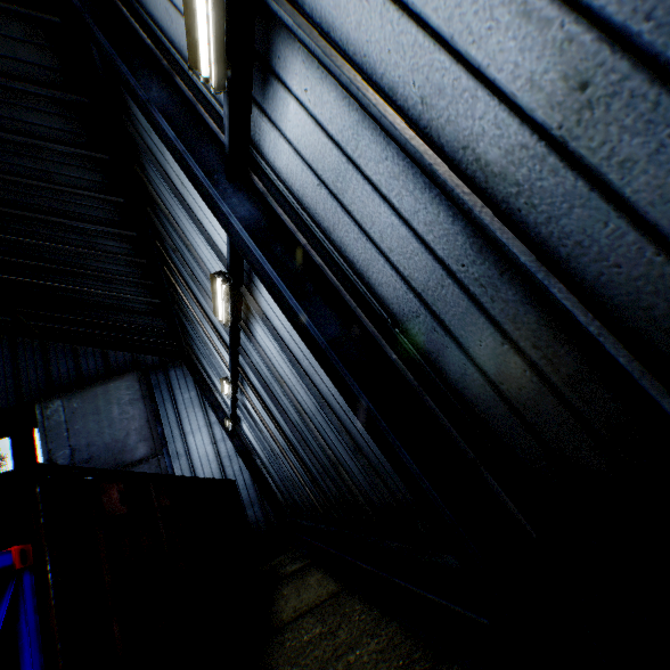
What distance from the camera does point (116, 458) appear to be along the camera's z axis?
16.5m

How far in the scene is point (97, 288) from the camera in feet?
47.0

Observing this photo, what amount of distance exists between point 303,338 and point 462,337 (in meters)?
1.58

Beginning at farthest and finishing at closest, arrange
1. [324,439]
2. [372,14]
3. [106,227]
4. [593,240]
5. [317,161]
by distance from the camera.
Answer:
[106,227] > [324,439] > [317,161] > [372,14] > [593,240]

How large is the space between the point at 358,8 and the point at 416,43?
0.50 metres

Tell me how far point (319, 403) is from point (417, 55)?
482 cm

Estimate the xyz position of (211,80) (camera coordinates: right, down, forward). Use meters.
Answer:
(-1.07, -2.18, 3.03)

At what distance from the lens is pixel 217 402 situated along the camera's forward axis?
1910 centimetres

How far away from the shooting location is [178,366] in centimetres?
1936

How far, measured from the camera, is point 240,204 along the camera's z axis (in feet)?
13.4

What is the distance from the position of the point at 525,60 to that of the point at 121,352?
21.2 metres

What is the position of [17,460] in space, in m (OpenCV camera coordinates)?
(-14.20, 5.62, 16.09)

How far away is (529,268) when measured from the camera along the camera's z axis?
199cm

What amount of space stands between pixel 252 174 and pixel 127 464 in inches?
667

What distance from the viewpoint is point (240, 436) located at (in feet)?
61.1

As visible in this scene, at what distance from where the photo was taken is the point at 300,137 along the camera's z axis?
3156 mm

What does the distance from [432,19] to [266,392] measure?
25.5 ft

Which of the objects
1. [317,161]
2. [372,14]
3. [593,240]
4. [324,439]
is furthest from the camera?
[324,439]

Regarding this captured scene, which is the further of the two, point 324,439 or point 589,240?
point 324,439

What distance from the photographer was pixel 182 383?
19.1 m

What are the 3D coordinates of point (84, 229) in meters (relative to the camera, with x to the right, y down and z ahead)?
(-7.84, -3.29, 11.09)

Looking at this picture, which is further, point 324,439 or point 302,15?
point 324,439

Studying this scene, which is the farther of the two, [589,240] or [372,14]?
[372,14]
